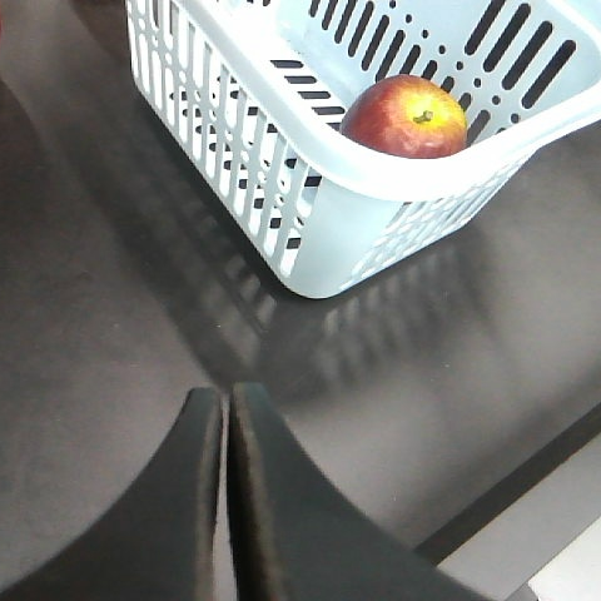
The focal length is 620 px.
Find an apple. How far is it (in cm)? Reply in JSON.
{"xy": [406, 115], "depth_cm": 35.4}
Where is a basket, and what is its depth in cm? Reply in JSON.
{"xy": [253, 82], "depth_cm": 26.1}
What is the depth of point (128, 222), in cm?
38.4
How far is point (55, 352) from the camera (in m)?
0.331
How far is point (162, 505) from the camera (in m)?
0.077
